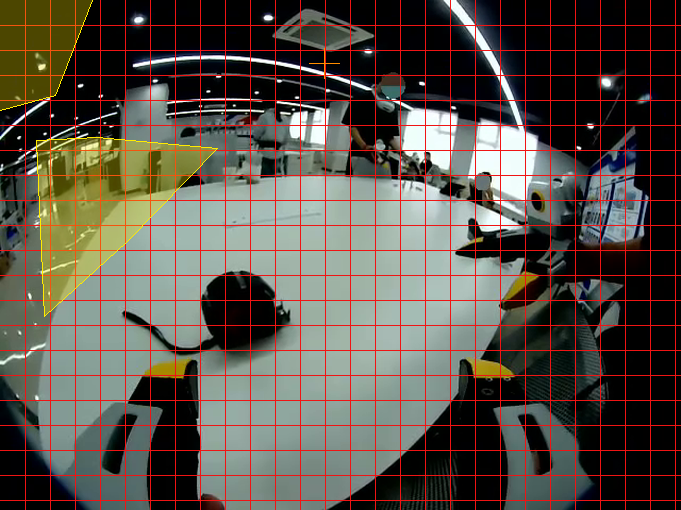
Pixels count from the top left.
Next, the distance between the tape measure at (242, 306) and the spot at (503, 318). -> Around 446mm.
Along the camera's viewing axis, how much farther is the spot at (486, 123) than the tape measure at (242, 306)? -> Around 3738mm.
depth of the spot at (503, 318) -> Around 337mm.
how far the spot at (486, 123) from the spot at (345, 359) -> Around 6368mm.
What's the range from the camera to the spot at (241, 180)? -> Around 1012mm.
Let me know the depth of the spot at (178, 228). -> Around 489mm.
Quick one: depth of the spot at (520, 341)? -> Around 243mm.
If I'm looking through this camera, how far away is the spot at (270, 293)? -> Around 247mm.
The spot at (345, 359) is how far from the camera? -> Around 253mm.
